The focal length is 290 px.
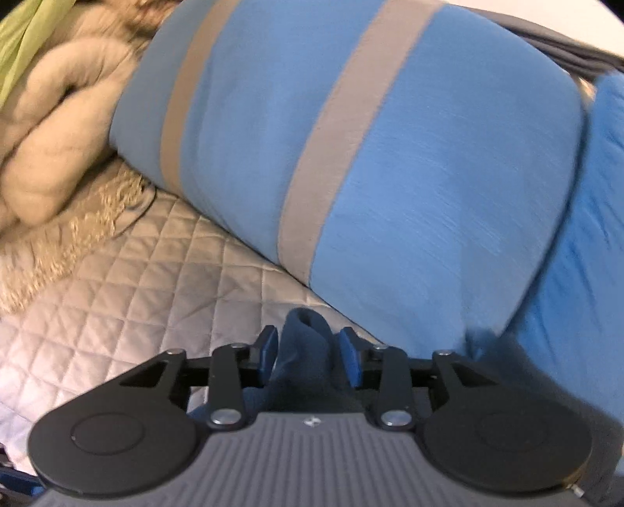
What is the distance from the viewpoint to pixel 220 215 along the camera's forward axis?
0.33 m

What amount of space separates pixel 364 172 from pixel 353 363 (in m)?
0.16

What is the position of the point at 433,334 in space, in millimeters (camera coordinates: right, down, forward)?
(101, 58, 218)

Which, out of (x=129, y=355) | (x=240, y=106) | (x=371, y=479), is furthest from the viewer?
(x=240, y=106)

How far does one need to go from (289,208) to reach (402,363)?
20.1cm

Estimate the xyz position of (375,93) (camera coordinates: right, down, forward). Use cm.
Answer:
(5.2, -13.6, 20.0)

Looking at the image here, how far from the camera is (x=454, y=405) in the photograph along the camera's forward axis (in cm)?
6.0

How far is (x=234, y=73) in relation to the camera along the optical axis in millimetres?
246

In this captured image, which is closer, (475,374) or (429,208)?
(475,374)

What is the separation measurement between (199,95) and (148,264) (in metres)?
0.20

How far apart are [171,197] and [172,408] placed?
406mm

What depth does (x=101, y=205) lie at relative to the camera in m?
0.35

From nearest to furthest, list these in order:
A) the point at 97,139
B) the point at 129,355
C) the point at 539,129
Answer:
1. the point at 539,129
2. the point at 129,355
3. the point at 97,139

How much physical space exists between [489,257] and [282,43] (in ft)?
0.86

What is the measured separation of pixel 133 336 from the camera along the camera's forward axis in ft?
0.77

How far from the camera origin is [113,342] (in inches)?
8.79

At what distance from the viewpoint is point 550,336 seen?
0.18 m

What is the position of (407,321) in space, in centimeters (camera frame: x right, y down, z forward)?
(8.1, 4.7, 23.0)

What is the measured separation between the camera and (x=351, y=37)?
196 millimetres

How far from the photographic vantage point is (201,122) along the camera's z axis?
0.28 metres

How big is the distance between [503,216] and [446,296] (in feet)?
0.25

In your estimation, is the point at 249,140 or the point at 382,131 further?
the point at 249,140

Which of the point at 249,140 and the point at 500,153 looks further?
the point at 249,140
